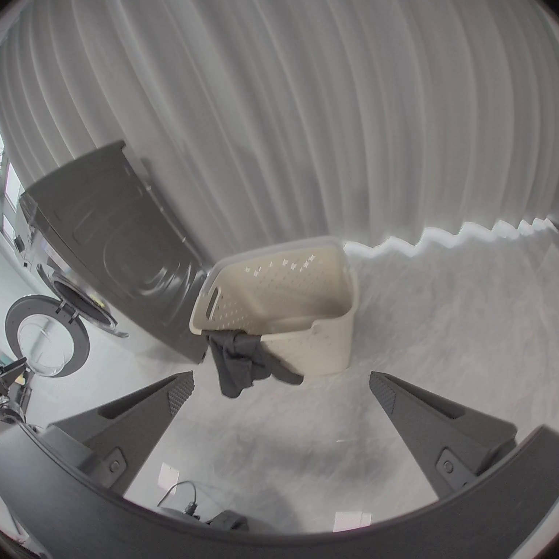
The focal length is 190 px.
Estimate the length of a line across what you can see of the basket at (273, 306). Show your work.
Real span ~ 38.0 cm
Endpoints: (264, 248), (287, 382)
Apparent span = sqrt((287 - 264)**2 + (382 - 248)**2) = 136 px
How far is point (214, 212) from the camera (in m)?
0.870
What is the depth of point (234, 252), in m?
1.019
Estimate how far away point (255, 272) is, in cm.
58.1
